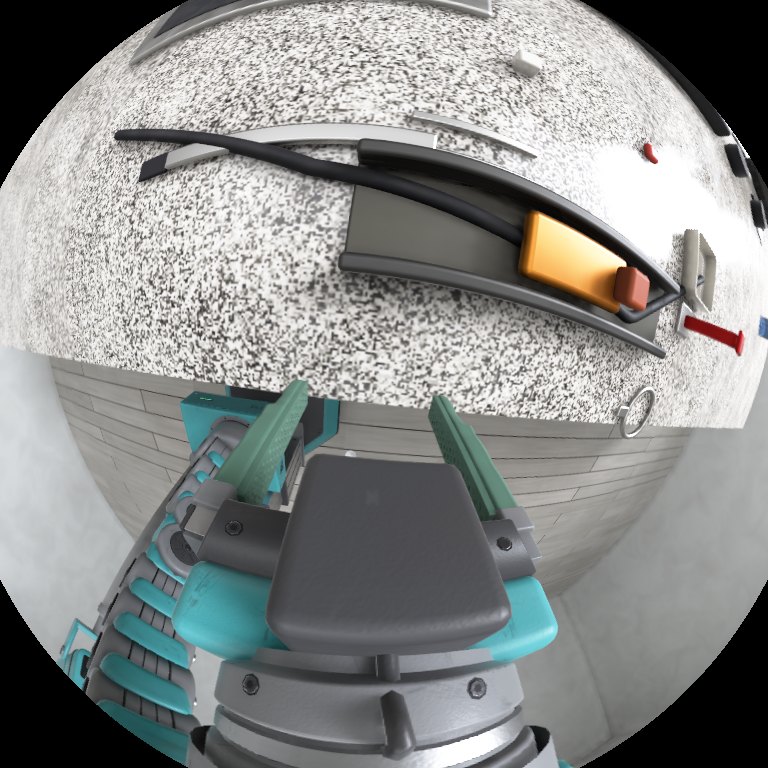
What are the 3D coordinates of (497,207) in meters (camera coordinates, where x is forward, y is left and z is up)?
(0.140, -0.079, 0.123)

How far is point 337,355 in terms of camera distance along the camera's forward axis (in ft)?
0.606

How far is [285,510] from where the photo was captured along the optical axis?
4.319 ft

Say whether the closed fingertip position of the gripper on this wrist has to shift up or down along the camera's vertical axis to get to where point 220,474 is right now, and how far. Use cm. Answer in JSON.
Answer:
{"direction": "down", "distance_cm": 2.1}

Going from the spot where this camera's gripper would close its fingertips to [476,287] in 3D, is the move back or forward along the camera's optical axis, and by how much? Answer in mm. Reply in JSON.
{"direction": "back", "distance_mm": 27}

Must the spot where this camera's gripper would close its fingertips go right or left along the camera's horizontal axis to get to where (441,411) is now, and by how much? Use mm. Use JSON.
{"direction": "right", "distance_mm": 43}

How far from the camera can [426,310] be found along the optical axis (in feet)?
0.571

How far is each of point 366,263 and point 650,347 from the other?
0.903 ft

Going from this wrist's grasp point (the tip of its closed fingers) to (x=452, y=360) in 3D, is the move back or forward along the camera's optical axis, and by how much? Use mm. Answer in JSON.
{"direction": "forward", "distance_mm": 21}

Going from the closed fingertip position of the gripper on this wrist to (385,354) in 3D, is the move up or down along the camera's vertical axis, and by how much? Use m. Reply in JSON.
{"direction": "up", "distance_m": 0.031}

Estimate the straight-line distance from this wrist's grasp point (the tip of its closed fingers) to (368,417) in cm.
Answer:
92.2

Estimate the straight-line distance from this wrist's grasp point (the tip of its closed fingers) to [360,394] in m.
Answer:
0.031

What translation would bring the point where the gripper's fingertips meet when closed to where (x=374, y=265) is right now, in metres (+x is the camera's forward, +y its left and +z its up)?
(-0.033, -0.004, 0.076)

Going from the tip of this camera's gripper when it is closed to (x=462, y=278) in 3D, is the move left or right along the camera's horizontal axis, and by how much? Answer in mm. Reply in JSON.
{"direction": "right", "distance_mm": 55}

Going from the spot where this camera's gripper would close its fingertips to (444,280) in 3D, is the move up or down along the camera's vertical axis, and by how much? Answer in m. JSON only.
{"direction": "up", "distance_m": 0.070}

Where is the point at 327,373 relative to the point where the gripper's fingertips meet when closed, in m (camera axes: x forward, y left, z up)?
(0.022, 0.033, 0.018)

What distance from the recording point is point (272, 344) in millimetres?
179

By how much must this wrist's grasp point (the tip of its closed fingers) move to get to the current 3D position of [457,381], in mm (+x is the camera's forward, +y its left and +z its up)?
(28, -66, 12)
